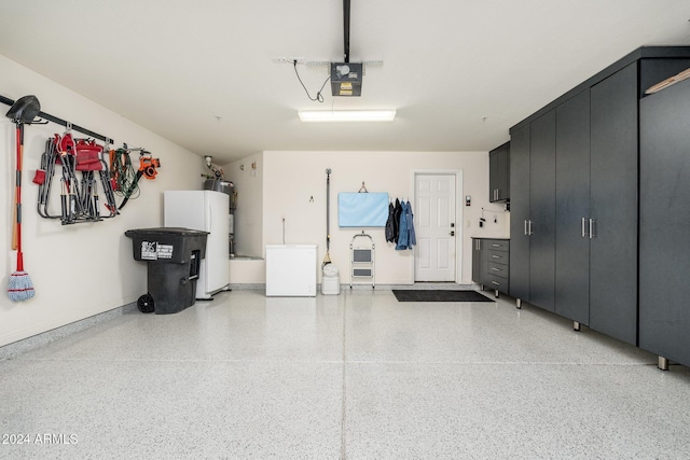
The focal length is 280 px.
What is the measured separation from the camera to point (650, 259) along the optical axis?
2.11 meters

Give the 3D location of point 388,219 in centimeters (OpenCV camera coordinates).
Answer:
(78, -19, 499)

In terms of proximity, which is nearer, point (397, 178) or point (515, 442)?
point (515, 442)

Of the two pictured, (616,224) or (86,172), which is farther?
(86,172)

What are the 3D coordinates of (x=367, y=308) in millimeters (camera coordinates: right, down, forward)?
(299, 1064, 3789)

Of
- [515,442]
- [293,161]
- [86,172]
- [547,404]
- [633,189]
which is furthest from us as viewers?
[293,161]

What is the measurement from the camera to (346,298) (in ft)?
14.2

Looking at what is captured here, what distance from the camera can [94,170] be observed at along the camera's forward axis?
292 cm

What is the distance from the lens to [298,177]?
5062 millimetres

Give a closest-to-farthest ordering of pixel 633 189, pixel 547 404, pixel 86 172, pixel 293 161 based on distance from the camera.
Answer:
pixel 547 404, pixel 633 189, pixel 86 172, pixel 293 161

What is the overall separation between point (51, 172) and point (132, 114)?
124 cm

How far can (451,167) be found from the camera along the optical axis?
16.8 feet

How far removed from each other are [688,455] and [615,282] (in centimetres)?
142

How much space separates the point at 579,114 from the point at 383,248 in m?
3.19

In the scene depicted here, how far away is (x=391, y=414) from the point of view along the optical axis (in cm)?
156

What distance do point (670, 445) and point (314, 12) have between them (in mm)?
3065

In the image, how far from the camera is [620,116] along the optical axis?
91.8 inches

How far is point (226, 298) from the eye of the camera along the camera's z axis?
168 inches

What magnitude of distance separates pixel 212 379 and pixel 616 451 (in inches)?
88.6

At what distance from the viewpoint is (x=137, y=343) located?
8.44 feet

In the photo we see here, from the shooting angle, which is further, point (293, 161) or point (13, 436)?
point (293, 161)

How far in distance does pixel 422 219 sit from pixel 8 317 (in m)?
5.17

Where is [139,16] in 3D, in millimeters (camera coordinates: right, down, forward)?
(-1368, -1422, 1867)
